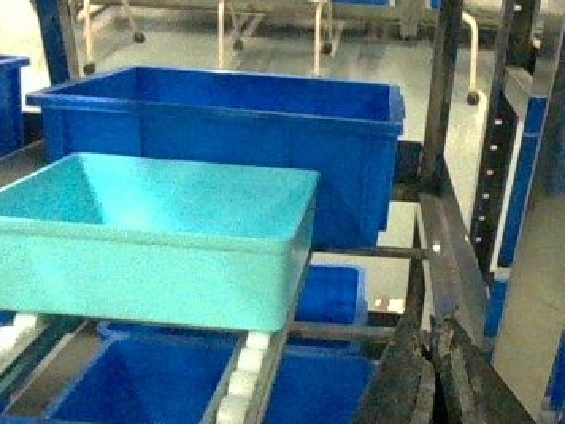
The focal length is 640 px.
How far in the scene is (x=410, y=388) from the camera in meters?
0.08

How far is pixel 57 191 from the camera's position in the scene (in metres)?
0.81

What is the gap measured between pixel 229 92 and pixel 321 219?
374mm

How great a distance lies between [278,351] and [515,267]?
1.151 ft

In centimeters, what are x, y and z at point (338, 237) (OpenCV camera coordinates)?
(7.8, 3.4, 87.4)

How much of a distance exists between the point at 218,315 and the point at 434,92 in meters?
0.61

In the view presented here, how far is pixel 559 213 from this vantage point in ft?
1.07

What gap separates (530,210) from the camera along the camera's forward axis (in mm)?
329

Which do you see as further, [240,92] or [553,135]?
[240,92]

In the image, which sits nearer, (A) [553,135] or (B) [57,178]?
(A) [553,135]

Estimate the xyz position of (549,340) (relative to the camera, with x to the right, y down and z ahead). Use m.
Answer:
(0.157, 0.076, 0.362)

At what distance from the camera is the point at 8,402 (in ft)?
2.09

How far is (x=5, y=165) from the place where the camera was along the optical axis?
1.00 meters

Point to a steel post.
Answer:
[561, 169]

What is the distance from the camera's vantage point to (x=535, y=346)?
0.36m

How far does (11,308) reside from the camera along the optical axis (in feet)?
2.22

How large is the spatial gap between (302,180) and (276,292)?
227 mm
